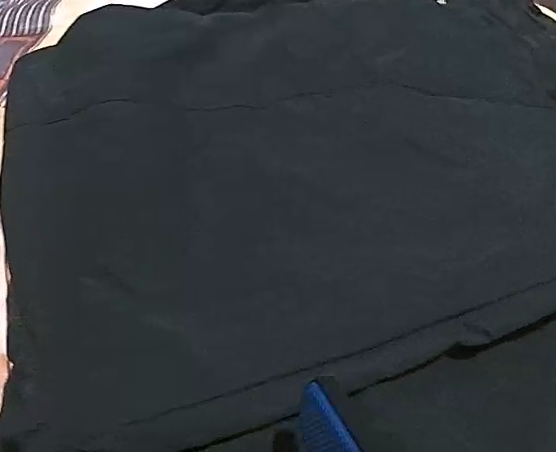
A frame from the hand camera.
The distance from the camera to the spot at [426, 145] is 23.0 cm.
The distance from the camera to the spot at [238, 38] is 25.3 cm.
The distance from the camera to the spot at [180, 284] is 17.5 cm.
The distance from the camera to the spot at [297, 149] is 21.5 cm.
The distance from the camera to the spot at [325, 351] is 16.9 cm.
